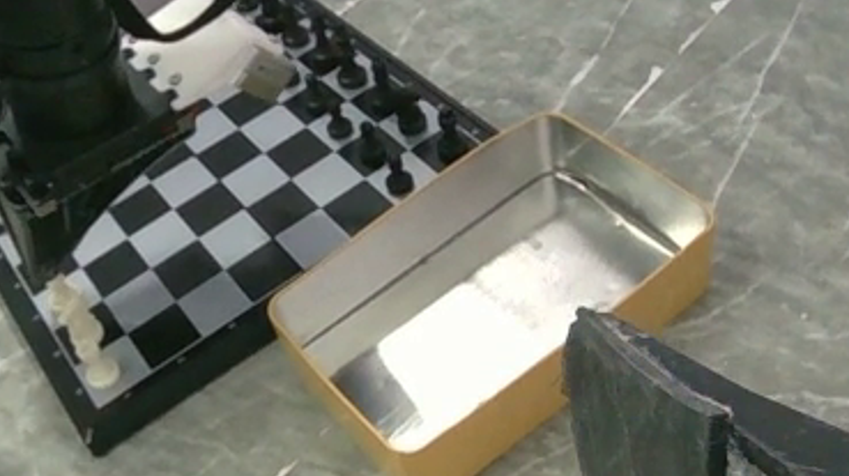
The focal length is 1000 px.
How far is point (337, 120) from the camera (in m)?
0.606
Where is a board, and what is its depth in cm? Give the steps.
Location: (256, 196)
Endpoints: (10, 314), (414, 71)
Span in pixels = √((414 - 10)² + (314 - 71)²) = 471 px
Actual span ≈ 28.0 cm
Depth = focal length · actual span / span in pixels = 1000 · 28.0 / 471 = 59.4 cm
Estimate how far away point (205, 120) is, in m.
0.640
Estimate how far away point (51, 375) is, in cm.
52.9
